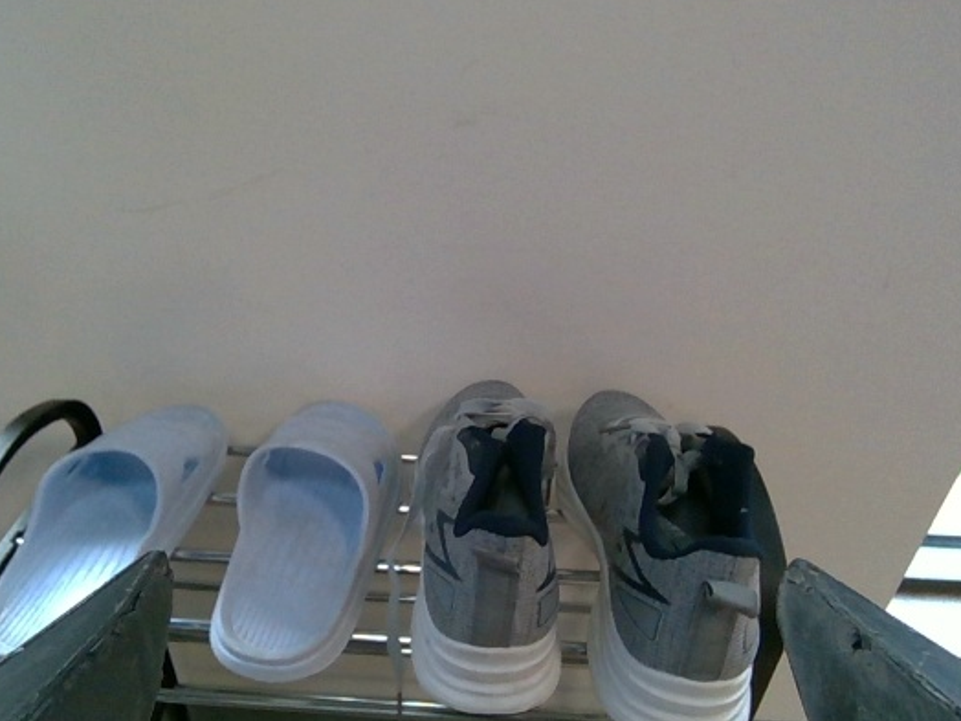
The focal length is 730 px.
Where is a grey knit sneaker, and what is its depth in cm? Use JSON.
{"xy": [655, 488], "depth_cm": 38.1}
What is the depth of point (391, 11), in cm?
44.3
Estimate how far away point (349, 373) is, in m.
0.57
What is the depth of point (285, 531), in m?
0.47
